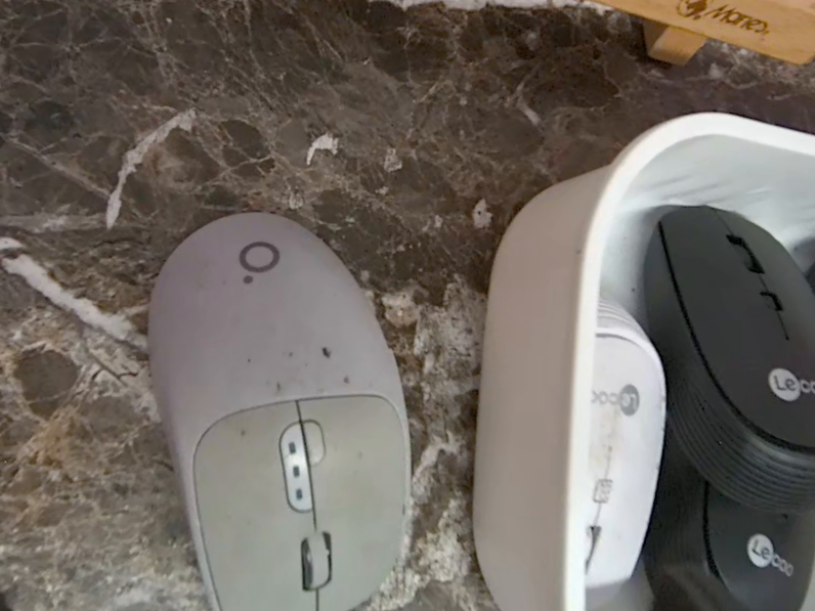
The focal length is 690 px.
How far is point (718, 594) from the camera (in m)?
0.089
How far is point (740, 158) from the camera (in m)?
0.206
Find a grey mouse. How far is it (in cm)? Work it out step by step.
Position in the image: (276, 384)
Edge pixels: (171, 447), (400, 386)
Span in pixels = sqrt((400 - 171)^2 + (447 - 386)^2) = 237 px
Physical span ≈ 6.0 cm
Depth = focal length * physical span / span in pixels = 690 * 6.0 / 237 = 17.5 cm
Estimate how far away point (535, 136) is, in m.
0.248
